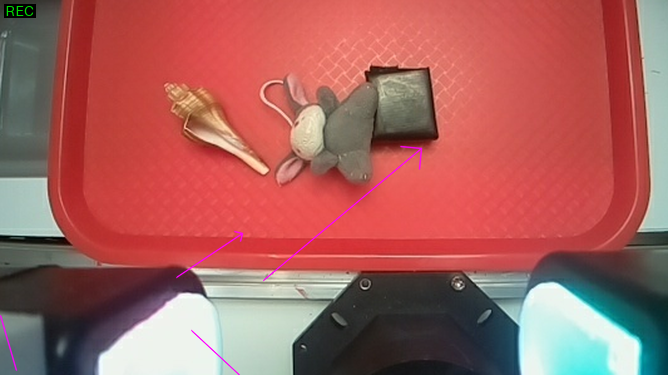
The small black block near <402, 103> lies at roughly 270 millimeters from the camera.
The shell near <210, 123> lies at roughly 275 millimeters from the camera.
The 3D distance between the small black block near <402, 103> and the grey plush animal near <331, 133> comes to 53 millimeters.
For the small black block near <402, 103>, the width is 38 millimeters.
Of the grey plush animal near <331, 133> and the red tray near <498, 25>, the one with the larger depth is the red tray.
